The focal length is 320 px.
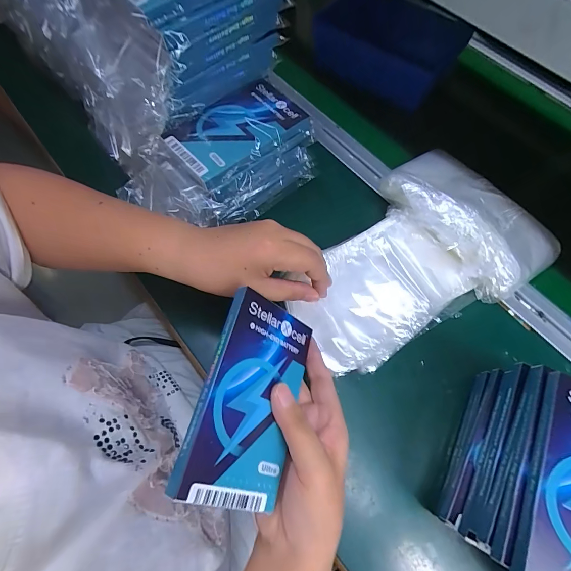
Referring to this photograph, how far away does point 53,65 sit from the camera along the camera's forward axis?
45.0 cm

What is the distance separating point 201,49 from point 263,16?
78mm

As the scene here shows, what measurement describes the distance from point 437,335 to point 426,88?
0.386m

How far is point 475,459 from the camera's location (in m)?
0.260

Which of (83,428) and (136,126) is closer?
(83,428)

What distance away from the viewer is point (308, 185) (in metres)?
0.411

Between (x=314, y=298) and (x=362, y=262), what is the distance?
0.098m

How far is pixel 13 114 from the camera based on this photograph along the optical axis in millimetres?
1201

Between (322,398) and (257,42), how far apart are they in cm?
33.9

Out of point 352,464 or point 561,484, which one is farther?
point 352,464

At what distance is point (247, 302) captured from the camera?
227mm

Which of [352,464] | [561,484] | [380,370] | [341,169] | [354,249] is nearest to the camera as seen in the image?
[561,484]

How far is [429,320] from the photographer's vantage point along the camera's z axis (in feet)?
1.124

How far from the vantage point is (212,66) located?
300 mm

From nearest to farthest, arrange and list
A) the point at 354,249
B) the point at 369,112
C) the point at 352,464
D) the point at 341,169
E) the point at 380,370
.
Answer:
1. the point at 352,464
2. the point at 380,370
3. the point at 354,249
4. the point at 341,169
5. the point at 369,112

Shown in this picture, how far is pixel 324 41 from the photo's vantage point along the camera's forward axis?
1.398ft

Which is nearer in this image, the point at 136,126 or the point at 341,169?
the point at 136,126

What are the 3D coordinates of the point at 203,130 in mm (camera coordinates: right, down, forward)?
(-81, -154, 319)

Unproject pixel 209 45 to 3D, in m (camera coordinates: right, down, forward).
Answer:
(-0.067, -0.210, 0.282)

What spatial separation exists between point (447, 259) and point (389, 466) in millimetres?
214

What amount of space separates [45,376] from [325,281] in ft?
0.679

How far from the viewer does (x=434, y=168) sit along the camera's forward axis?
0.370 metres

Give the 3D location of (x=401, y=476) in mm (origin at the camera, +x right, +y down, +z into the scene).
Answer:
(104, 171, 288)
